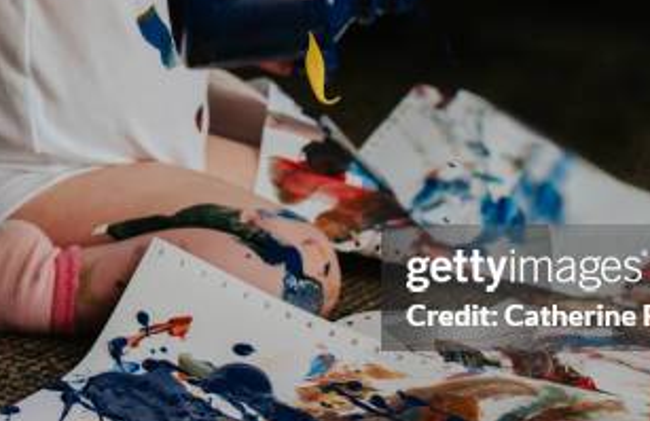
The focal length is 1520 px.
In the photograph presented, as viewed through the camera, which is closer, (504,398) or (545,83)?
(504,398)

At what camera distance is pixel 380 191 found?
1.00 meters

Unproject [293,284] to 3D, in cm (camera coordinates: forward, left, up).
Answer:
(84, 2, -4)

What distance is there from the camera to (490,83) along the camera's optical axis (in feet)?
4.46

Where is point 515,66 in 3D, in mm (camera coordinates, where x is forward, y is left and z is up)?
(1418, -177, 134)

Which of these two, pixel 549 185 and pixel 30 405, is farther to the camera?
pixel 549 185

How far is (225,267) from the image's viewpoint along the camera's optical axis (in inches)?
32.8

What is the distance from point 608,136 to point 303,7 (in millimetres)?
669

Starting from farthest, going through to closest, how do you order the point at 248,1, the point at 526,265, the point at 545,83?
the point at 545,83 → the point at 526,265 → the point at 248,1

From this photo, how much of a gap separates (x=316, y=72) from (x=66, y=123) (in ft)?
0.95

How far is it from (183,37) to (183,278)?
223 millimetres

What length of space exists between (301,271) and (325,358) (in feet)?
0.29

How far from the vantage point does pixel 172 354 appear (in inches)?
29.9

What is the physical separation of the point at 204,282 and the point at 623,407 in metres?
0.23

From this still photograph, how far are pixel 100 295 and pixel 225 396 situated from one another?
0.40 feet

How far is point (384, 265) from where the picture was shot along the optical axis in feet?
3.11

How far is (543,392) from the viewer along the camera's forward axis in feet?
2.46

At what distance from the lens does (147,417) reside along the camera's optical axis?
70 cm

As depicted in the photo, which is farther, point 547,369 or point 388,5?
point 547,369

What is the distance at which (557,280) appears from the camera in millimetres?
930

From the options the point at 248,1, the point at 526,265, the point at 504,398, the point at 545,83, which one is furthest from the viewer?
the point at 545,83

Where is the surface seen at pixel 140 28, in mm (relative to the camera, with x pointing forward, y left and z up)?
(897, 109, 108)

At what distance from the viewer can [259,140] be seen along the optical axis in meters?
1.05
